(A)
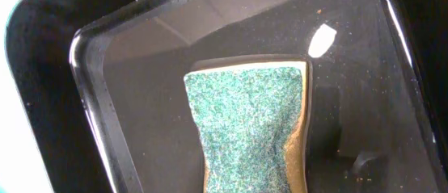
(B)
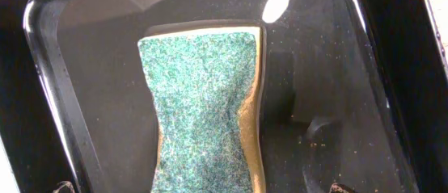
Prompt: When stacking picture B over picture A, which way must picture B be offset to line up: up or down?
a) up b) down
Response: b

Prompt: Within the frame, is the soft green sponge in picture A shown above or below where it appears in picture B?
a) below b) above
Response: a

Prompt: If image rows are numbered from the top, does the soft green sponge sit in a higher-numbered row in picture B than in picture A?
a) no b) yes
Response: a

